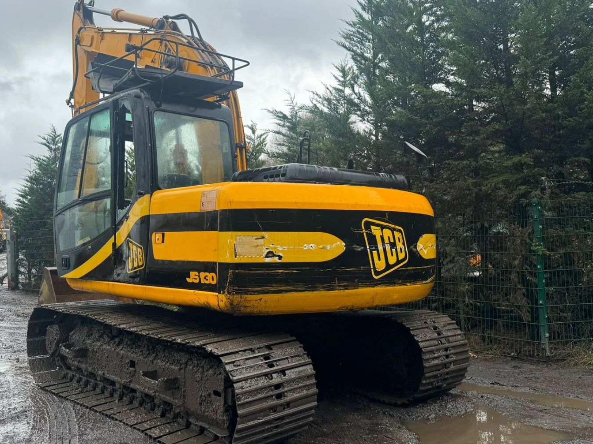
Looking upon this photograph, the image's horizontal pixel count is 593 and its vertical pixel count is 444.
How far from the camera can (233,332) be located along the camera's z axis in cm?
413

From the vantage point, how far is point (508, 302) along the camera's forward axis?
22.2 ft

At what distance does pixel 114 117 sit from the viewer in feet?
15.5

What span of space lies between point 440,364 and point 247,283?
1977 millimetres

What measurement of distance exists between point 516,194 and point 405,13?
320 centimetres

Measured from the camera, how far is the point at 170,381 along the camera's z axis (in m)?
4.37

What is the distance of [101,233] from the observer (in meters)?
4.92

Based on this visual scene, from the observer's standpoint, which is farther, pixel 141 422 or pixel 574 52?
pixel 574 52

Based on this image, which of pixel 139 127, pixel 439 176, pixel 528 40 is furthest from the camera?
pixel 439 176

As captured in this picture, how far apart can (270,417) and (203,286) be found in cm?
89

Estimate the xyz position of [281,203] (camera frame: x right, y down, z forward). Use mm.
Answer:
(-94, -118, 3650)

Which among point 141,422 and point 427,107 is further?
point 427,107

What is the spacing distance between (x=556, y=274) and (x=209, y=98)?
428 centimetres

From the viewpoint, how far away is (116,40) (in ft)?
19.4

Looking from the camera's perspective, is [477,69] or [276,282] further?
[477,69]

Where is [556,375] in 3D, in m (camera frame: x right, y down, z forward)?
(2.53, 1.49, 5.83)

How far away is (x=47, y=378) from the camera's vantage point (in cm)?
581

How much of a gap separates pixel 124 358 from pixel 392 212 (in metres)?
2.53

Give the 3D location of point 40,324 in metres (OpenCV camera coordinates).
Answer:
(-2.76, 1.10, 6.33)

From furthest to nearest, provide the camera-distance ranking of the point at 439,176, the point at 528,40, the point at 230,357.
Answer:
the point at 439,176 → the point at 528,40 → the point at 230,357

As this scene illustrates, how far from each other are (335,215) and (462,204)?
3.70m

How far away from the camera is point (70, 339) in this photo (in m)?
5.80

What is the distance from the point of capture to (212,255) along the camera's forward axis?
364 cm
